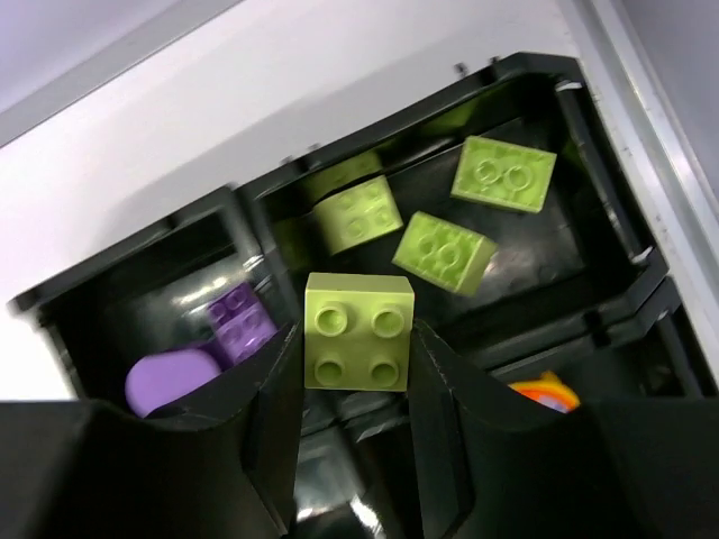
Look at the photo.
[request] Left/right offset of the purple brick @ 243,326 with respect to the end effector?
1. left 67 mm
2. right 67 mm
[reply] 1
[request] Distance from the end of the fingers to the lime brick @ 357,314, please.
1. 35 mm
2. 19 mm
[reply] 2
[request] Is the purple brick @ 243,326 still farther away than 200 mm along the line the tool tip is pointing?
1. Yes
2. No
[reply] 2
